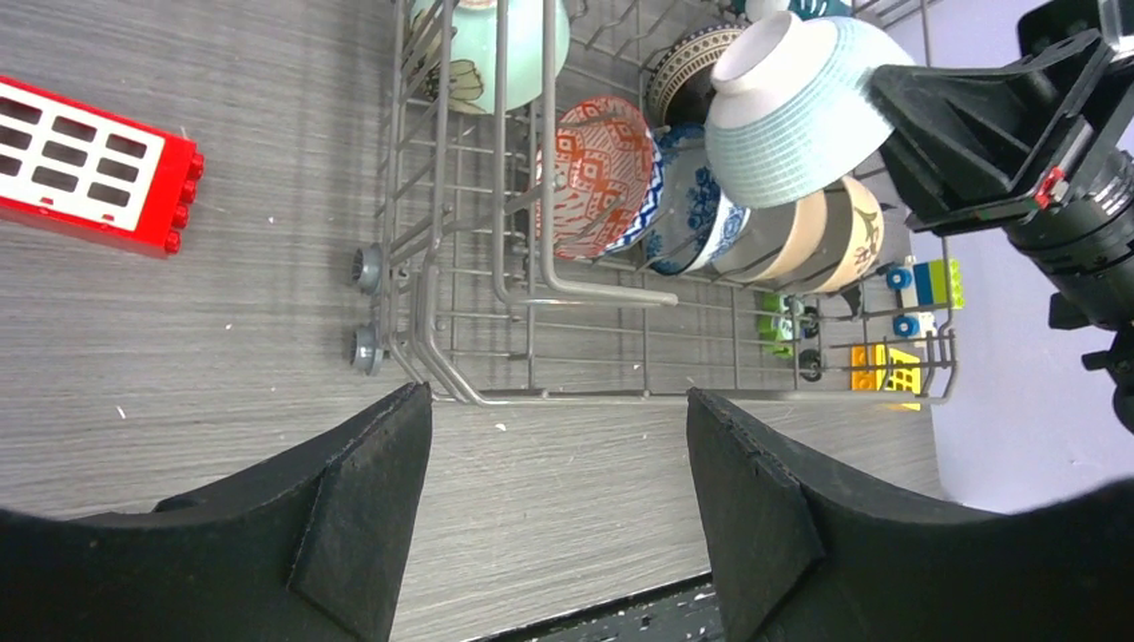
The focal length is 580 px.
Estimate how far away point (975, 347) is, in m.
0.76
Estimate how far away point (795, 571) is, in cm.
7.8
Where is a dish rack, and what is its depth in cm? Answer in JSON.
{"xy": [522, 327], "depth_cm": 45.6}
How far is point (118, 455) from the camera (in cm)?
31.0
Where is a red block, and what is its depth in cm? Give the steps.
Location: (100, 174)
Opposite edges: (68, 234), (105, 113)
Span in pixels = √((105 - 68)² + (234 - 113)²) = 127 px
True span ≈ 6.6 cm
Depth = focal length × true span / span in pixels = 580 × 6.6 / 127 = 30.1 cm
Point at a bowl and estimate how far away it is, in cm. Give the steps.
Location: (797, 127)
Opposite edges: (713, 102), (888, 123)
Span in pixels = √((888 - 713)² + (123 - 102)²) = 176 px
True span ≈ 8.4 cm
Depth = focal length × true span / span in pixels = 580 × 8.4 / 176 = 27.7 cm
